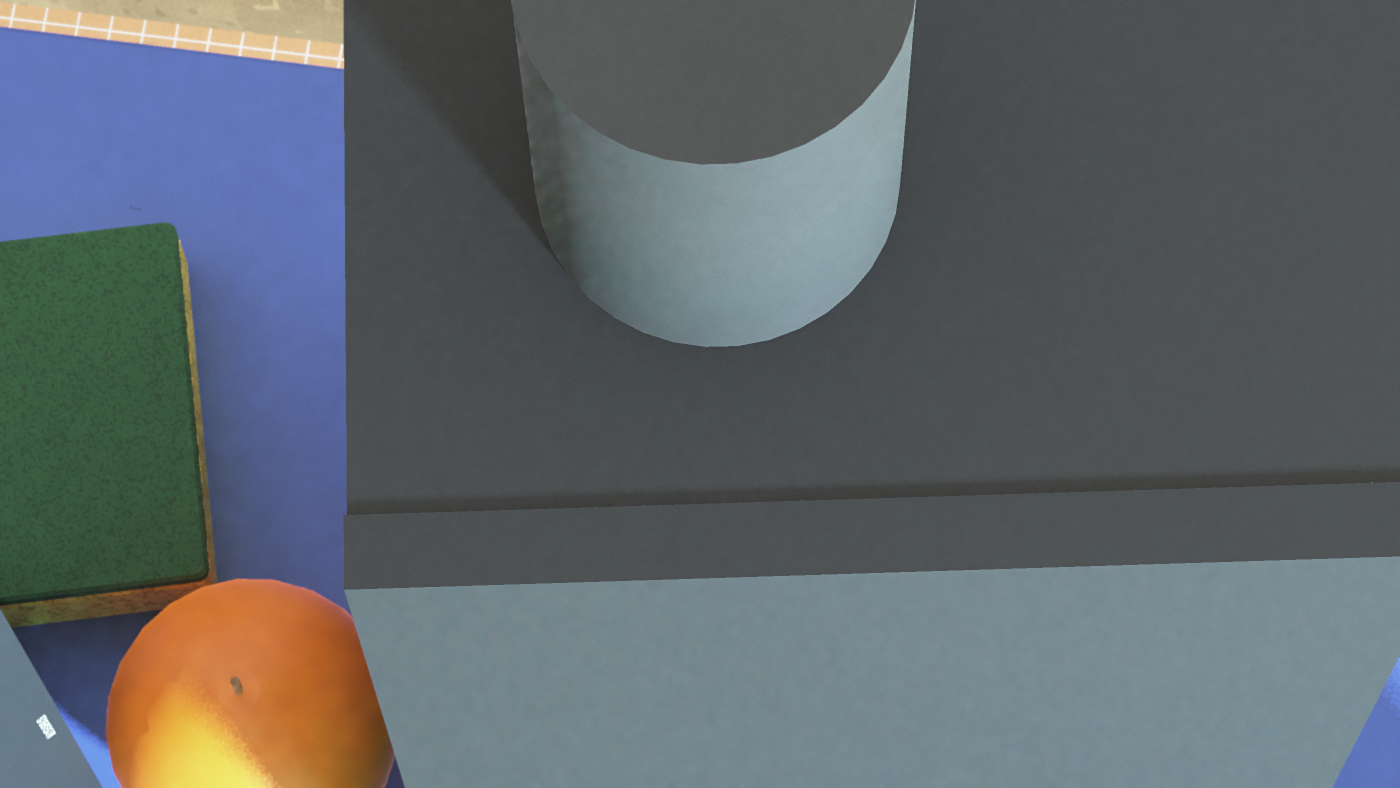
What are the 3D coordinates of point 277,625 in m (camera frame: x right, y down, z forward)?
(-0.111, 0.061, 1.234)

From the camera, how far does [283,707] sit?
1.224 metres

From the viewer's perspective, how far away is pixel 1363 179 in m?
0.795

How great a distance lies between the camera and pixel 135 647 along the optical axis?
1.247 meters

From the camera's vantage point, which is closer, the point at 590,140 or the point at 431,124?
the point at 590,140

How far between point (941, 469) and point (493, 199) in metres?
0.089

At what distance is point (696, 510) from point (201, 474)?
53.6 centimetres

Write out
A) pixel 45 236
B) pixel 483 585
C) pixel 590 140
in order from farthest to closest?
pixel 45 236 > pixel 483 585 > pixel 590 140

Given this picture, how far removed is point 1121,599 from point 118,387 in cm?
55.4

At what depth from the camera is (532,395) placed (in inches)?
30.89

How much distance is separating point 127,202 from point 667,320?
590 millimetres

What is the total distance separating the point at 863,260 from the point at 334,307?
22.33 inches

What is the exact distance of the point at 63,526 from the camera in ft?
4.210

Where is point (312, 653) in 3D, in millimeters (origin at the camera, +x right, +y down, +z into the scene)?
(-102, 68, 1232)

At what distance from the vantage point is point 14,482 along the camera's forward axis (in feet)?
4.223

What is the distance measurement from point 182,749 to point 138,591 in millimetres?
75

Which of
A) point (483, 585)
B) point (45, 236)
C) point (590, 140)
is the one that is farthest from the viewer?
point (45, 236)

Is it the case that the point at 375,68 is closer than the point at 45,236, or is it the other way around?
the point at 375,68

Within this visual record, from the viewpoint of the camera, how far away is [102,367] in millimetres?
1297

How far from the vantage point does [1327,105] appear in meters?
0.799

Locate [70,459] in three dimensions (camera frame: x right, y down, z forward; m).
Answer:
(-0.173, 0.018, 1.289)

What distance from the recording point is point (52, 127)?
135.1cm
